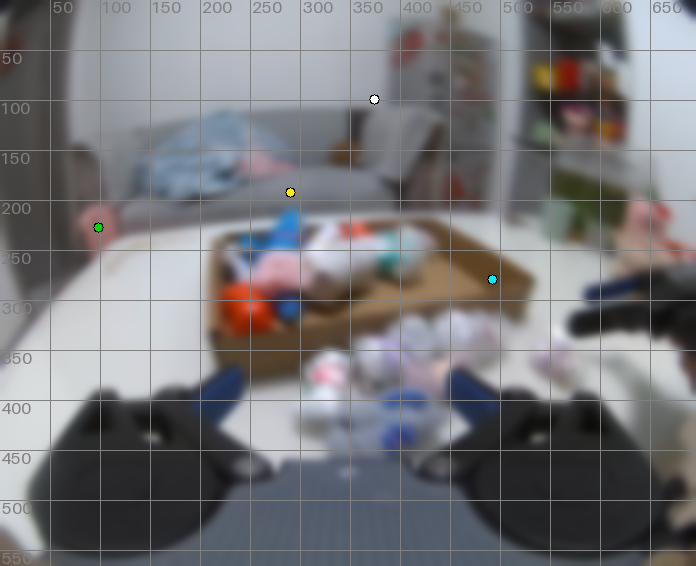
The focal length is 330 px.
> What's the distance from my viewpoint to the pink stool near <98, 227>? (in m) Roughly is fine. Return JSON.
{"estimate_m": 0.85}
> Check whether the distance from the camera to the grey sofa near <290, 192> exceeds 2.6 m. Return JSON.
{"estimate": false}
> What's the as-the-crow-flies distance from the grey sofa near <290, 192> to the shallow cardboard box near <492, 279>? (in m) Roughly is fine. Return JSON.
{"estimate_m": 1.00}
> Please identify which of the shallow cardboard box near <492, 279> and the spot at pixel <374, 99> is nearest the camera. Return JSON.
{"estimate": "shallow cardboard box near <492, 279>"}
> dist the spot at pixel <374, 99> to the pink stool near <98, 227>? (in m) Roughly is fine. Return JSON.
{"estimate_m": 1.59}
